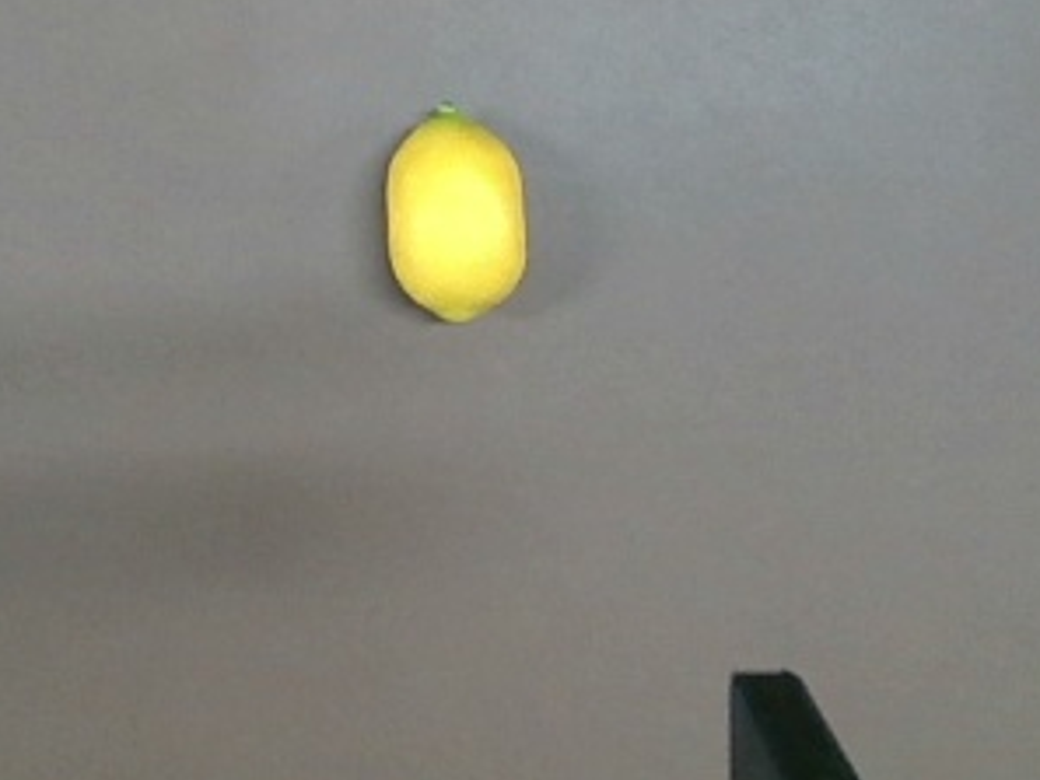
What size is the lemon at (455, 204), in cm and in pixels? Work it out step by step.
Real size ~ 9.0 cm
Endpoints: (455, 106), (455, 320)
Size in pixels = 320 - 106 = 214 px
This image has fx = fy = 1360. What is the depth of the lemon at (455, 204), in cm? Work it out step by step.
Distance from the camera = focal length * real size / size in pixels = 1360 * 9.0 / 214 = 57.2 cm
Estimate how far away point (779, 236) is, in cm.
60.8
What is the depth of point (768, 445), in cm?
61.2
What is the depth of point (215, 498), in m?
0.62
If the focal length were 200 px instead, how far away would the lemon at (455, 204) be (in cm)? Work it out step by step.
Distance from the camera = focal length * real size / size in pixels = 200 * 9.0 / 214 = 8.4 cm
